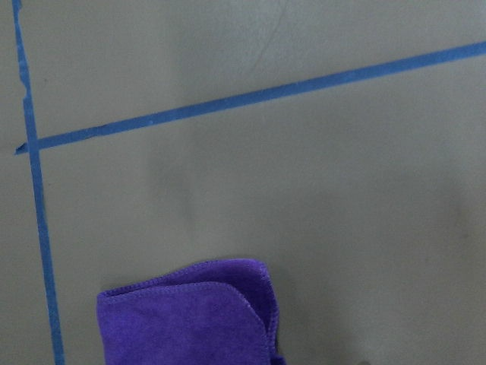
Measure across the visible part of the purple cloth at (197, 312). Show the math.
True span ~ 14.8 cm
Edge pixels: (97, 312), (278, 312)
Span in pixels = 278 - 97 = 181 px
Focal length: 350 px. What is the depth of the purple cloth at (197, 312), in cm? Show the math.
Depth = focal length * true span / span in pixels = 350 * 14.8 / 181 = 28.6 cm
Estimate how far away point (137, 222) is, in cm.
30.0
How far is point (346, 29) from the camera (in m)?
0.28
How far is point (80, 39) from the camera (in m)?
0.32
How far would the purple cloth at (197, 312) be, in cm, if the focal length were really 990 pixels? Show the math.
Depth = focal length * true span / span in pixels = 990 * 14.8 / 181 = 81.0 cm
